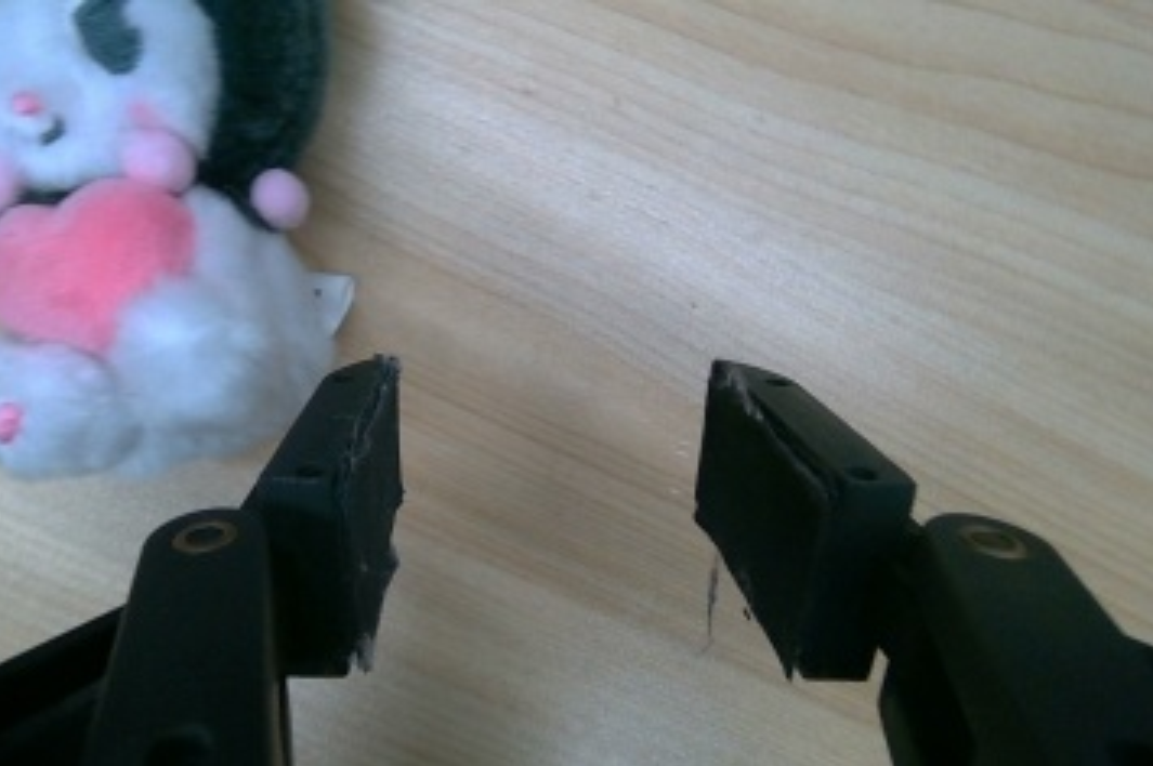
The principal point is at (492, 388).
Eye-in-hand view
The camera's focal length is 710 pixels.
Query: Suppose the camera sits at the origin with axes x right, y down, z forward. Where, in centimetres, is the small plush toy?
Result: (-5.8, -4.0, 10.5)
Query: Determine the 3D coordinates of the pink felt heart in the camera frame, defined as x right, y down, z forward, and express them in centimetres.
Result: (-5.8, -1.9, 9.7)
